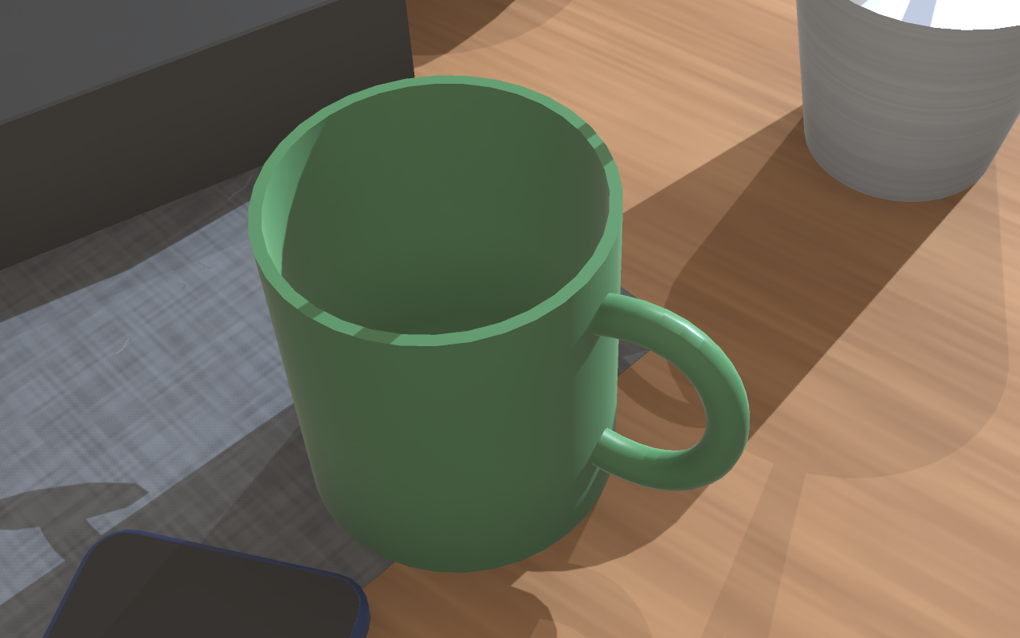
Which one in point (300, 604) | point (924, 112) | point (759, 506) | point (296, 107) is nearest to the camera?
point (300, 604)

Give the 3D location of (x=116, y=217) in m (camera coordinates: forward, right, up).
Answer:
(0.439, -0.123, 0.032)

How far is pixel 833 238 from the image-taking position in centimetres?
42.6

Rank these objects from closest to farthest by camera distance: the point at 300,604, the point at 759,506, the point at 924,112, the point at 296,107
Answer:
1. the point at 300,604
2. the point at 759,506
3. the point at 924,112
4. the point at 296,107

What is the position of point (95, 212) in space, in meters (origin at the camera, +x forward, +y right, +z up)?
(0.433, -0.128, 0.033)

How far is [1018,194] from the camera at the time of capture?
17.11 inches

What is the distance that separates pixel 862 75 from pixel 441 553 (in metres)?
0.179

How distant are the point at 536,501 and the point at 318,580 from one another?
0.192ft

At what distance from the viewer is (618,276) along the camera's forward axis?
31.9 cm

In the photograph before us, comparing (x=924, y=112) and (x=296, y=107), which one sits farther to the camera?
(x=296, y=107)

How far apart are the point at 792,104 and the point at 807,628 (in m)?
0.192

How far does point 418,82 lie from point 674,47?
172 millimetres

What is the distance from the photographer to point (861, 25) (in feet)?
1.247

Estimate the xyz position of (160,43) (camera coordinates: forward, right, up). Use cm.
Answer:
(41.4, -10.3, 8.1)

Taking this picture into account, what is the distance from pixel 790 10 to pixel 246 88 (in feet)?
0.643

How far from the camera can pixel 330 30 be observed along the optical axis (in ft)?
1.415

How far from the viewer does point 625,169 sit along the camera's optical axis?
1.472ft

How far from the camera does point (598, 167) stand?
32.2 cm

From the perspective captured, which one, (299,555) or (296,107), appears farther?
(296,107)

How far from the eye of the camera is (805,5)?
0.401 meters

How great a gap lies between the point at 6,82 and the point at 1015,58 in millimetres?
284

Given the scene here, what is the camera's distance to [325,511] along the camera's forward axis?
371mm

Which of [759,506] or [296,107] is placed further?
[296,107]
